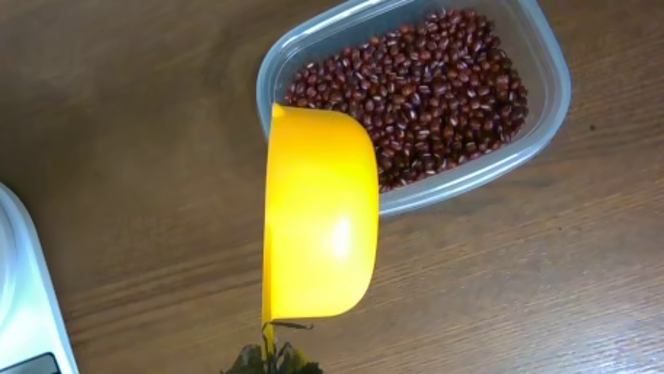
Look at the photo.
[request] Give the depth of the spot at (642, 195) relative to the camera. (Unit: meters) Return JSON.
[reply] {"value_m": 0.324}
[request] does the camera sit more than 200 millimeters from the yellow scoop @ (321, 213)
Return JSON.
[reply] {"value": false}
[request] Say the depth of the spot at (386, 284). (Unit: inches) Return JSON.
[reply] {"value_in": 12.8}
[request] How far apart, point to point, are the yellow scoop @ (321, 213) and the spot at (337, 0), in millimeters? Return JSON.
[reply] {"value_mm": 295}
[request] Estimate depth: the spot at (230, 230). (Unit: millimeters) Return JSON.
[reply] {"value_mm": 334}
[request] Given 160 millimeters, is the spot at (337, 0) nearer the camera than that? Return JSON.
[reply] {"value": false}
